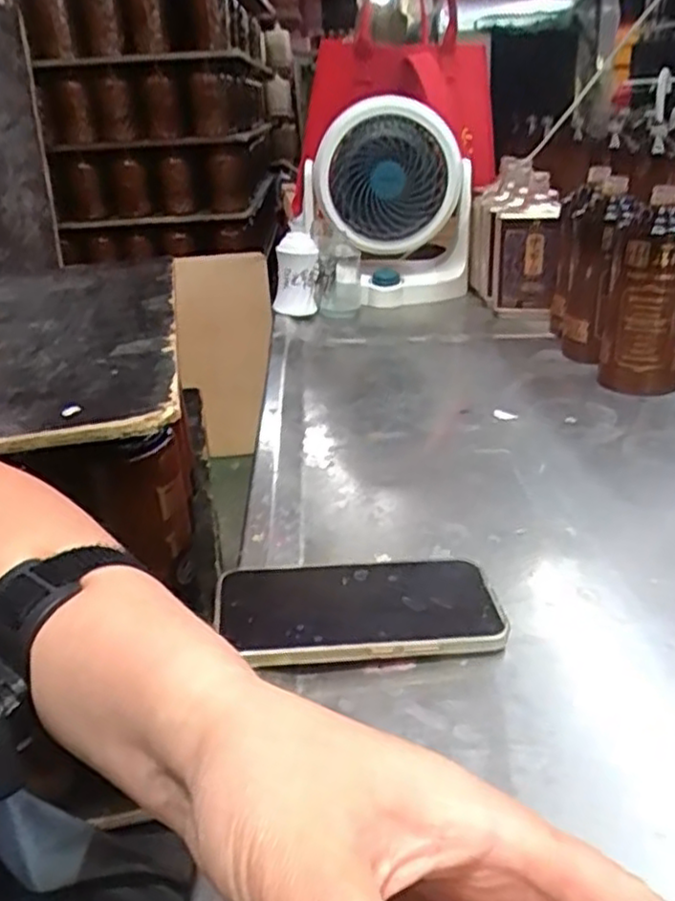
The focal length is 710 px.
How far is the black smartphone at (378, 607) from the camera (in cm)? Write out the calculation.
Opposite edges: (214, 623), (500, 609)
Real span across the view ≈ 16.3 cm
Span in pixels = √((500 − 214)² + (623 − 609)²) = 286 px
Depth = focal length × real span ÷ span in pixels = 710 × 16.3 ÷ 286 = 40.5 cm
